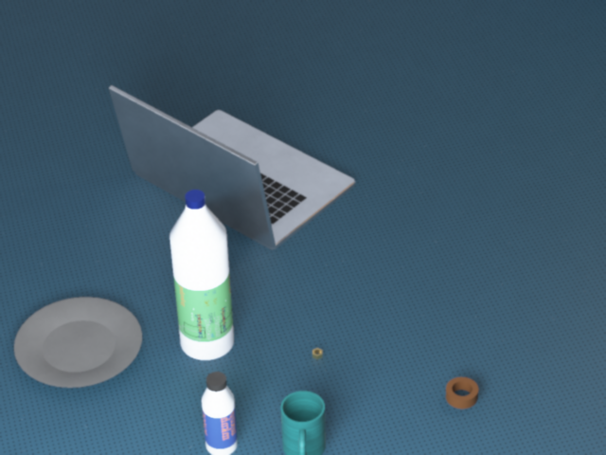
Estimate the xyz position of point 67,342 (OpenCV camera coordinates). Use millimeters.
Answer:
(-386, 189, 2893)

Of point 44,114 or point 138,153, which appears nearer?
point 138,153

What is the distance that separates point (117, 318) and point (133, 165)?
38.4cm

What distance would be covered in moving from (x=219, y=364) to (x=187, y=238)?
0.256 metres

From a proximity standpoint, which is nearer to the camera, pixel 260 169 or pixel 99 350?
pixel 99 350

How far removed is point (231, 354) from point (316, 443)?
268mm

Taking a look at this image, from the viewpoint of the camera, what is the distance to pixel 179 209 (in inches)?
123.77

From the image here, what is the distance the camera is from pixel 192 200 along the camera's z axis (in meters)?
2.681

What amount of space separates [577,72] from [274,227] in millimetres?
739

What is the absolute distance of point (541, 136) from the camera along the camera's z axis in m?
3.277

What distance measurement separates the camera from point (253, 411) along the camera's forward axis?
9.093 feet

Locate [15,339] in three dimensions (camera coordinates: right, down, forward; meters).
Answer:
(-0.470, 0.184, 2.885)

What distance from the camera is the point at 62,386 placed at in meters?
2.803

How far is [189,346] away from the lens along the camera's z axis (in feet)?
9.355

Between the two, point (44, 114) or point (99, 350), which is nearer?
point (99, 350)

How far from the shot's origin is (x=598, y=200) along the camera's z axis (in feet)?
10.283

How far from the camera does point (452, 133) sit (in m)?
3.290
